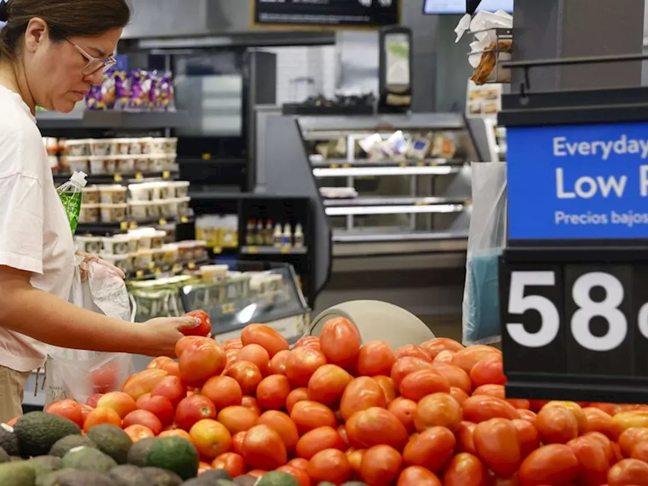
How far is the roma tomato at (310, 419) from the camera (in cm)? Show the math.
Endpoints: (290, 416), (335, 416)
Real span ≈ 8.0 cm
Apparent span = 335 - 290 = 45 px
Focal length ≈ 1020 px
Distance = focal length * real span / apparent span = 1020 * 8.0 / 45 = 181.3 cm
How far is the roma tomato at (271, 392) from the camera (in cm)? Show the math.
Endpoints: (256, 390), (291, 390)
Real span ≈ 6.5 cm
Apparent span = 291 - 256 = 35 px
Distance = focal length * real span / apparent span = 1020 * 6.5 / 35 = 189.4 cm
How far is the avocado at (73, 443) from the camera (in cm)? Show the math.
Endpoints: (48, 453), (93, 441)
Real span ≈ 7.2 cm
Apparent span = sqrt((93 - 48)^2 + (453 - 441)^2) = 47 px
Distance = focal length * real span / apparent span = 1020 * 7.2 / 47 = 156.3 cm
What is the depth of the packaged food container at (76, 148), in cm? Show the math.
Endpoints: (63, 147), (90, 147)
Real span ≈ 16.9 cm
Apparent span = 90 - 63 = 27 px
Distance = focal length * real span / apparent span = 1020 * 16.9 / 27 = 638.4 cm
